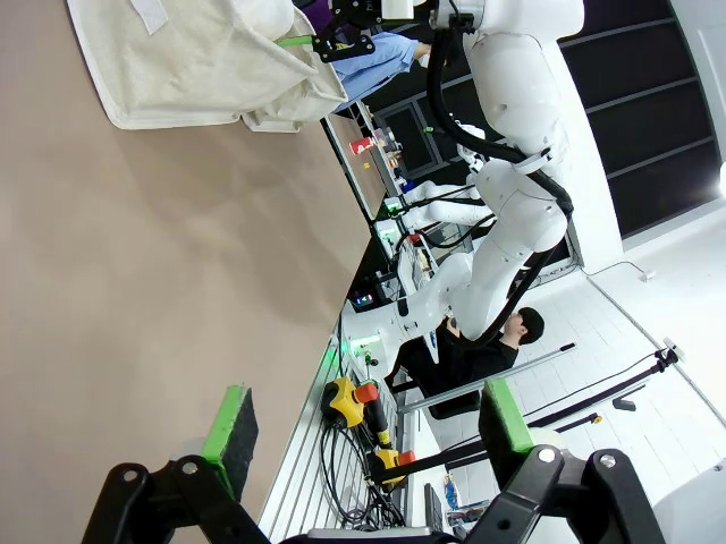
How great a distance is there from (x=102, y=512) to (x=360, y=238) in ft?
3.08

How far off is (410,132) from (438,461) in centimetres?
401.6

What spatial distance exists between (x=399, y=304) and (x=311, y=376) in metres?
0.60

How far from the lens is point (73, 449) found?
0.531 feet

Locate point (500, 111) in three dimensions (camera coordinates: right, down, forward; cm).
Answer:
(15.5, -18.8, 41.9)

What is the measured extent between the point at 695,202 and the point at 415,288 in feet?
12.62

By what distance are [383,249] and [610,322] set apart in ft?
8.07

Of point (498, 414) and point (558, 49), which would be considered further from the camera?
point (558, 49)

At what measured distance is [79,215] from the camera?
8.81 inches

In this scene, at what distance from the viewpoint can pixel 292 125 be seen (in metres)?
0.74

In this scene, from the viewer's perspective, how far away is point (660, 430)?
2.03 meters

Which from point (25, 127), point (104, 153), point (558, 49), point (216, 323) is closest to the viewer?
point (25, 127)

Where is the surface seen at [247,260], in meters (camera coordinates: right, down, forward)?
(-0.123, -0.020, 0.430)

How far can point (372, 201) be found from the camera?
2213 millimetres

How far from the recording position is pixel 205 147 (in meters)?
0.42

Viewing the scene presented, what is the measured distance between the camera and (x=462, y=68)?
3.79m

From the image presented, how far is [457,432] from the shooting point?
2848mm

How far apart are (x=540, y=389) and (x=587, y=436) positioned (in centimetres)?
66.2

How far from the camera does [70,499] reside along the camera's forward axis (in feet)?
0.48

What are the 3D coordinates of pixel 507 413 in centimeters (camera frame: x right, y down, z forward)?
(4.3, 4.0, 11.3)

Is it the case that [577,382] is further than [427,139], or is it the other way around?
[427,139]

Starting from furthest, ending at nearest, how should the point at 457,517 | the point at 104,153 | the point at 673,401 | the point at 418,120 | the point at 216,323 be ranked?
the point at 418,120 > the point at 673,401 > the point at 457,517 > the point at 216,323 > the point at 104,153

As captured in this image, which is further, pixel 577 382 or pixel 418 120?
pixel 418 120
